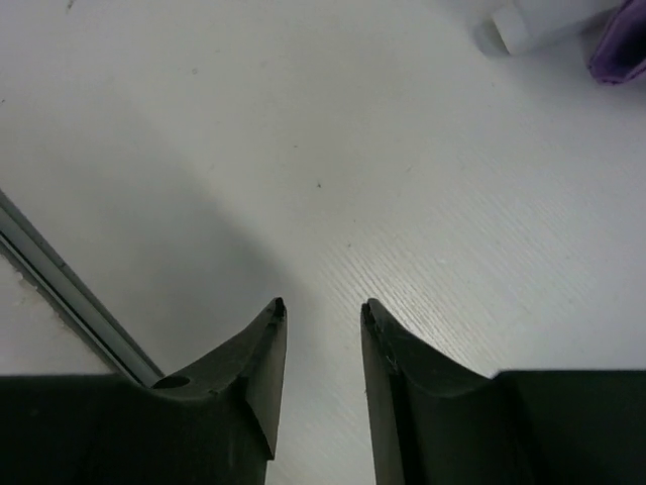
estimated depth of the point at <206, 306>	25 centimetres
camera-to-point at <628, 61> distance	26 centimetres
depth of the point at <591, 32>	27 centimetres
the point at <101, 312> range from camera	25 centimetres
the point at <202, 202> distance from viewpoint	26 centimetres
